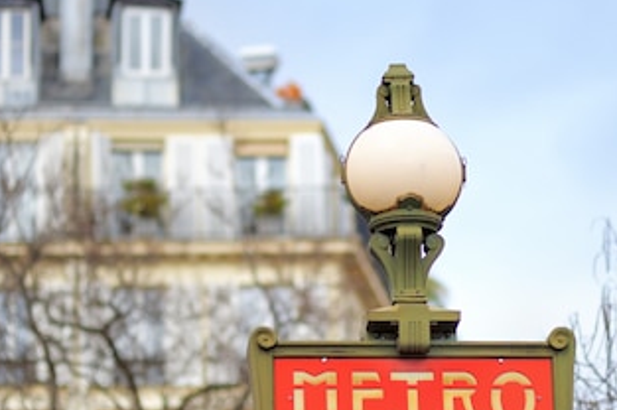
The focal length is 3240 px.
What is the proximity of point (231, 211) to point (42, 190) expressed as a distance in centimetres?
1032

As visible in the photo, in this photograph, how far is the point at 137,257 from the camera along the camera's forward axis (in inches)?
1588

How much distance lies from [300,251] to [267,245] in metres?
2.38

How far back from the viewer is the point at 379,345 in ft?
39.7

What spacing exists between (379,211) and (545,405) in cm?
96

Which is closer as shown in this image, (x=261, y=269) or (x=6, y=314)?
(x=6, y=314)

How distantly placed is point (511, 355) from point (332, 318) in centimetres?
2806

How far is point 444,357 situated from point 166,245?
37.2 m

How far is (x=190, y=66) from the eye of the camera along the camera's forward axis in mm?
53859

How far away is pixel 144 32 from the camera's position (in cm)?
5364

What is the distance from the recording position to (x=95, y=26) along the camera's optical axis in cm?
5366

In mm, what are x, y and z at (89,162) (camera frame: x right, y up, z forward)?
(-3447, 667, 51195)

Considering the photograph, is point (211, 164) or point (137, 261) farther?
point (211, 164)

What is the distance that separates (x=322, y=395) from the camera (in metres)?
12.1

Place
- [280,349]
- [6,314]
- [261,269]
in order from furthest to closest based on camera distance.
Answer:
[261,269], [6,314], [280,349]

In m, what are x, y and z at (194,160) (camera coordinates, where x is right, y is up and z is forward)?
(-1.82, 0.71, 51.65)

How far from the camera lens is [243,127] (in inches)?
2050

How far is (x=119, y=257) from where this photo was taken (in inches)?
1551

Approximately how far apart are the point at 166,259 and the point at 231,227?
2.39 meters

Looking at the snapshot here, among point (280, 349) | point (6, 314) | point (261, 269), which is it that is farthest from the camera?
point (261, 269)

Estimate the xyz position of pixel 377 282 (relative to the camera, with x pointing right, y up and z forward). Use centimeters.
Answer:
(114, -128, 5342)

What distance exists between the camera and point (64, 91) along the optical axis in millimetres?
52943

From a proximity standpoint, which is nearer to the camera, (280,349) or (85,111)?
(280,349)
